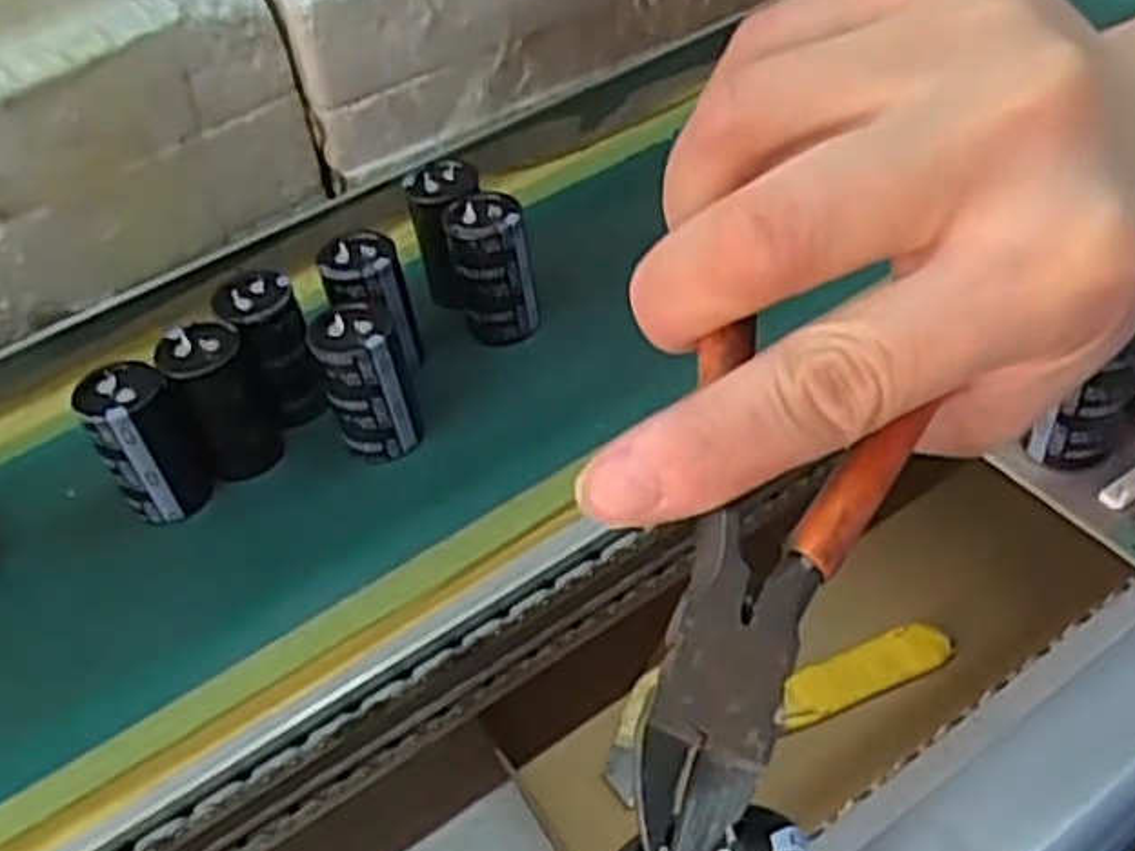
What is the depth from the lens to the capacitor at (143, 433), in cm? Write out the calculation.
Edges: (103, 366), (189, 518)
Physical size across the line of sight ≈ 6.1 cm
Apparent size = √((189 - 103)² + (518 - 366)²) = 175 px
Focal length ≈ 1110 px
Depth = focal length · physical size / apparent size = 1110 · 6.1 / 175 = 38.7 cm
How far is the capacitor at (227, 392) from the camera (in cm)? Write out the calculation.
Edges: (185, 326), (263, 475)
Physical size across the line of sight ≈ 5.9 cm
Apparent size = √((263 - 185)² + (475 - 326)²) = 168 px
Depth = focal length · physical size / apparent size = 1110 · 5.9 / 168 = 39.0 cm
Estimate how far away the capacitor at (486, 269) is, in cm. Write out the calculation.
Edges: (478, 192), (506, 347)
Physical size across the line of sight ≈ 6.1 cm
Apparent size = √((506 - 478)² + (347 - 192)²) = 158 px
Depth = focal length · physical size / apparent size = 1110 · 6.1 / 158 = 42.9 cm
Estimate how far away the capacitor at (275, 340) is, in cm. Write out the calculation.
Edges: (237, 273), (320, 415)
Physical size across the line of sight ≈ 6.0 cm
Apparent size = √((320 - 237)² + (415 - 273)²) = 164 px
Depth = focal length · physical size / apparent size = 1110 · 6.0 / 164 = 40.6 cm
